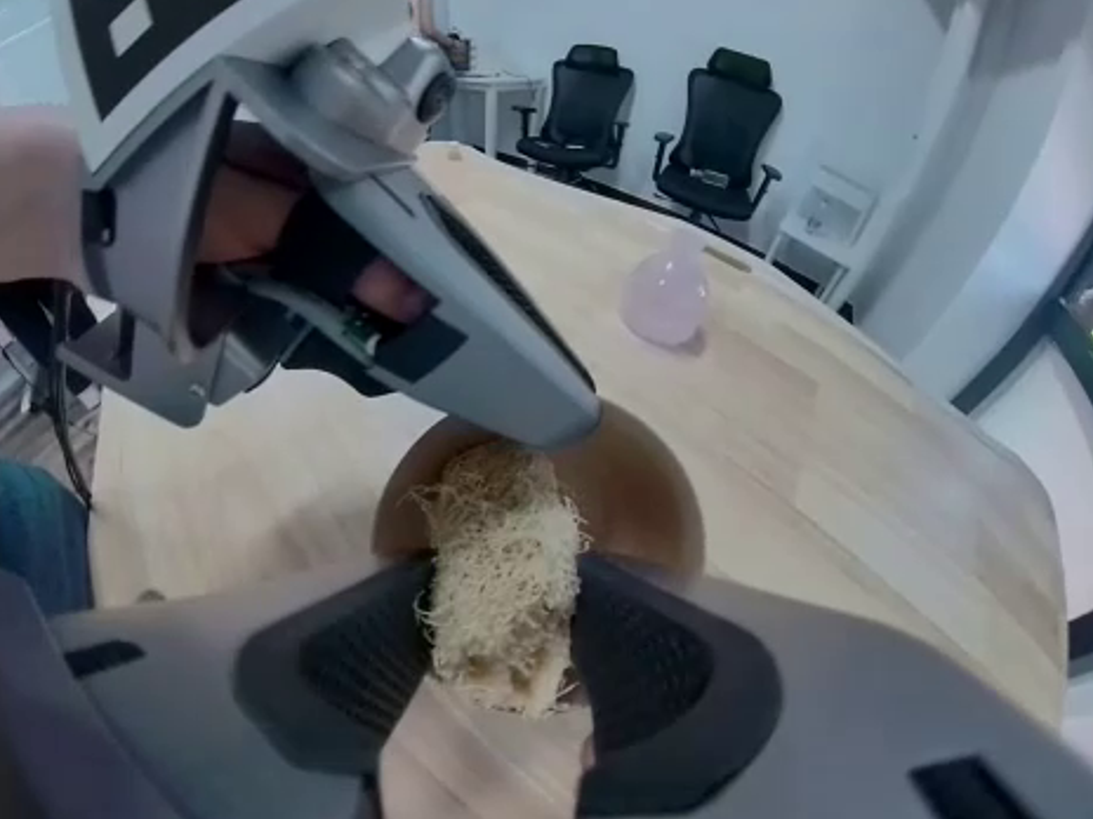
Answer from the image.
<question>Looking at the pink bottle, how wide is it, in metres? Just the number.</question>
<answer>0.082</answer>
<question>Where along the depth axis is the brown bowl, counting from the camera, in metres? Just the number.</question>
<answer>0.126</answer>
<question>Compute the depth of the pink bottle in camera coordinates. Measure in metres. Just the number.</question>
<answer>0.284</answer>
